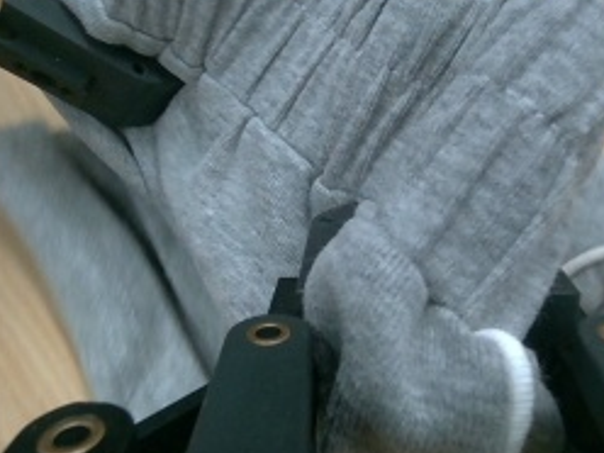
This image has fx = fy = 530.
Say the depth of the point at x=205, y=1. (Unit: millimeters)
104 mm

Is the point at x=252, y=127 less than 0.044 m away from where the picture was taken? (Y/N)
N

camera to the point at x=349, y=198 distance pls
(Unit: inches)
3.7 in

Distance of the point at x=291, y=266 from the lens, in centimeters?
10.0 cm

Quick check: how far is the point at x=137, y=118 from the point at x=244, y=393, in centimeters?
8.4 cm

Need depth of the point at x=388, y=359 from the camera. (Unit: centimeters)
6.8 cm

